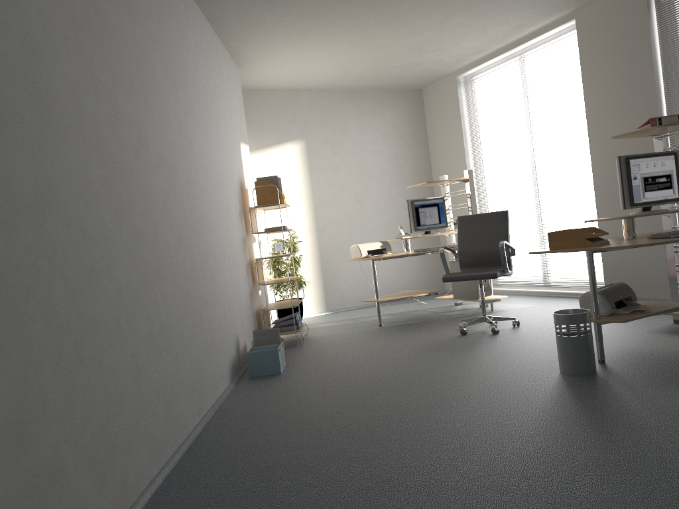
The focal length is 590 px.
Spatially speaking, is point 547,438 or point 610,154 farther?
point 610,154

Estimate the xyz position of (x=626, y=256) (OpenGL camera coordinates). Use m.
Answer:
(2.87, -0.02, -5.87)

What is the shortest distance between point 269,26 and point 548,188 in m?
3.69

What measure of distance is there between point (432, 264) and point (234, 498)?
6531mm

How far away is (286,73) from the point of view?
22.8 feet

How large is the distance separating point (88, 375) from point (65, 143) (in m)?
0.85

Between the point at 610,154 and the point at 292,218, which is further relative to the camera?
the point at 292,218

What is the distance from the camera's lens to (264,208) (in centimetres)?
595

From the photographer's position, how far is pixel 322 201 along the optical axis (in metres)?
7.84

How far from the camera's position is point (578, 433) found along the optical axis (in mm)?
2582

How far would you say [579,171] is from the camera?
6.34 meters

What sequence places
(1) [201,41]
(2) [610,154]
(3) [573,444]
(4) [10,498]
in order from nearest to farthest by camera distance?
(4) [10,498]
(3) [573,444]
(1) [201,41]
(2) [610,154]

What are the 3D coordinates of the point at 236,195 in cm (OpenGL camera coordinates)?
(-96, 55, -546)

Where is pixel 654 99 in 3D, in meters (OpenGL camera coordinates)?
(2.89, 1.43, -5.40)

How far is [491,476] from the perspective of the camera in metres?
2.26

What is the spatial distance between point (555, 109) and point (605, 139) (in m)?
0.80

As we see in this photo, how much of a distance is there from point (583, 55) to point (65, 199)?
18.3 ft

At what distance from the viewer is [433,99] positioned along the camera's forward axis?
837 centimetres

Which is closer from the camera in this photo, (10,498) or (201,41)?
(10,498)

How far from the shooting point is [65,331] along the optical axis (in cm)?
198

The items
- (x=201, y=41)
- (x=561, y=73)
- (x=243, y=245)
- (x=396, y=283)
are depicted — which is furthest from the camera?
(x=396, y=283)

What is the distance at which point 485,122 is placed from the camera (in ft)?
24.8

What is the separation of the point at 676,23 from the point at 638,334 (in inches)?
113
